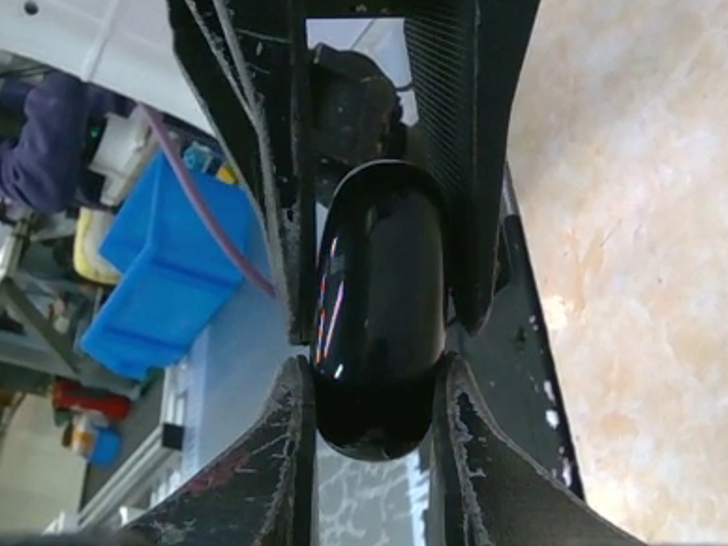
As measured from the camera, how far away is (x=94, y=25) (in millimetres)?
444

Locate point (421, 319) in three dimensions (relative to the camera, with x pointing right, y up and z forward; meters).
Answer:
(0.010, -0.008, 0.132)

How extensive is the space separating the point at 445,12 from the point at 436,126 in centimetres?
2.2

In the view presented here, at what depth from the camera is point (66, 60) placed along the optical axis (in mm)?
453

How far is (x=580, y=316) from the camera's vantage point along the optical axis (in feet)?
1.44

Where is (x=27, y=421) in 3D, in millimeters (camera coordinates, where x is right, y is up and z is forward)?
(-1888, -833, 4672)

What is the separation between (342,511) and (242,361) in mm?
756

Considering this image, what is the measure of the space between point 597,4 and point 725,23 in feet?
0.38

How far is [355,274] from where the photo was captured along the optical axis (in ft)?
0.44

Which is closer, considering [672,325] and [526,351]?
[672,325]

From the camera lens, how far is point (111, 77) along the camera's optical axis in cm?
46.4

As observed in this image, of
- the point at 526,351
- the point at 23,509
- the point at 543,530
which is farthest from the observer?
the point at 23,509

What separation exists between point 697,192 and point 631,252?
0.05 meters

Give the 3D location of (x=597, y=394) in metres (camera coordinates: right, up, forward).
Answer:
(0.120, -0.062, 0.409)

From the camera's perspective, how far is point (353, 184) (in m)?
0.15

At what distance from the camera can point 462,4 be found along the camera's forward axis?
0.14 meters

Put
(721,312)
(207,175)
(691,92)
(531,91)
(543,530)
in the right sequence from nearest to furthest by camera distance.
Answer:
(543,530) < (721,312) < (691,92) < (531,91) < (207,175)

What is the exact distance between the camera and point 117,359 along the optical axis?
0.99 metres

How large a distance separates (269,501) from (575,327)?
376 mm

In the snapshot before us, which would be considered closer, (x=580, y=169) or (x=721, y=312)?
(x=721, y=312)

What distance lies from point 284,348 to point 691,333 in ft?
1.45

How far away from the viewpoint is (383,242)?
0.450 ft

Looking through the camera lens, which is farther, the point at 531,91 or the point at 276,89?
the point at 531,91
